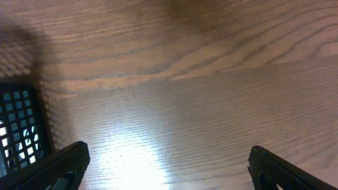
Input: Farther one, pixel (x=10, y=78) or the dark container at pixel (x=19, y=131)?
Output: pixel (x=10, y=78)
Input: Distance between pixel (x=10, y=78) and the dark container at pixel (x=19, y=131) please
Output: around 3.6 inches
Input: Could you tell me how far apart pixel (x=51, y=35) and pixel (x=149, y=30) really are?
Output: around 5.5 inches
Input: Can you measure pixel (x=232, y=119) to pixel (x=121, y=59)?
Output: around 7.4 inches
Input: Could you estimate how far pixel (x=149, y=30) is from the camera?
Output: around 9.6 inches
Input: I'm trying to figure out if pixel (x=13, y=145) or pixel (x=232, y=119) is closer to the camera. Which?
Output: pixel (x=13, y=145)
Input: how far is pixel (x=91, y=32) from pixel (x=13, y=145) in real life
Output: around 6.7 inches
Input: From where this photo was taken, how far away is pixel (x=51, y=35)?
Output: around 9.5 inches
